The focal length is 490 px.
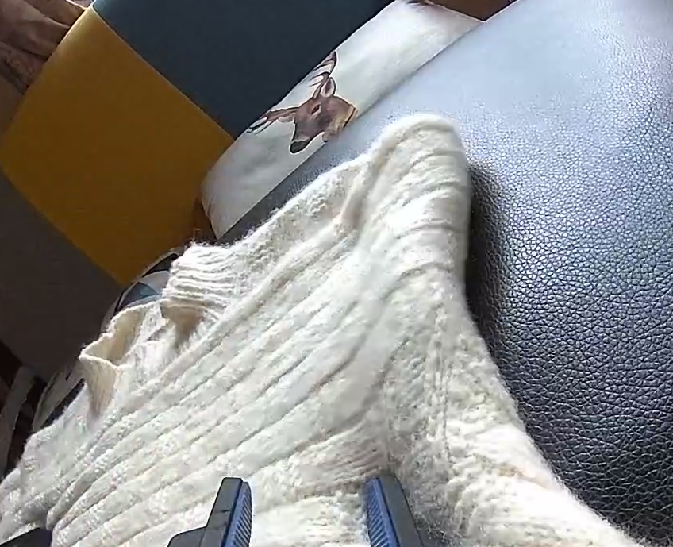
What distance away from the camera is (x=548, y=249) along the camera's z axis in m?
0.153

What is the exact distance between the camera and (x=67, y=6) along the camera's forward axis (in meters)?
0.791

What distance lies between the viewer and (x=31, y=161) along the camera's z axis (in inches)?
31.98

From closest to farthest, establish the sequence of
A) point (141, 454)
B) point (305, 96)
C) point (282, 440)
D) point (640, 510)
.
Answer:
point (640, 510), point (282, 440), point (141, 454), point (305, 96)

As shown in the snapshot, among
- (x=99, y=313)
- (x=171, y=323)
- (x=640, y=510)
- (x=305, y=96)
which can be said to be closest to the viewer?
(x=640, y=510)

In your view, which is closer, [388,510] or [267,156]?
[388,510]

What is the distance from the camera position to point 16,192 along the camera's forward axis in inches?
32.69

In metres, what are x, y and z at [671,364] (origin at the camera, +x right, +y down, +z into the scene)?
(0.083, 0.018, 0.100)

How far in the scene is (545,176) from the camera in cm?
17.6

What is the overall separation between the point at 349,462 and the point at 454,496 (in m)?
0.033

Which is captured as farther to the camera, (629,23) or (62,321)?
(62,321)

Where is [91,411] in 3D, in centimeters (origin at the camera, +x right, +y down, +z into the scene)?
(-15.4, 8.3, 27.4)

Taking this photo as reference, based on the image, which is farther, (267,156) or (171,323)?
(267,156)

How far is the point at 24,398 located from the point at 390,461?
1.143 metres

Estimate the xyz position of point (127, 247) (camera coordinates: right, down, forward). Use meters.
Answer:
(-0.396, -0.060, 0.883)

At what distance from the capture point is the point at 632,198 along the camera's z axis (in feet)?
0.459

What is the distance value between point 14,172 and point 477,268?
96.2cm

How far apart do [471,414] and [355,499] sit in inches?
1.43

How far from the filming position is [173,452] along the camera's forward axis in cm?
17.2

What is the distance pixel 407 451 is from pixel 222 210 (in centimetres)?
61.7

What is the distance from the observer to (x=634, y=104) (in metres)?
0.164

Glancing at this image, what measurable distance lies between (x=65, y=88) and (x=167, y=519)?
2.892ft

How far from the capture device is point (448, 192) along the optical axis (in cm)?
15.3
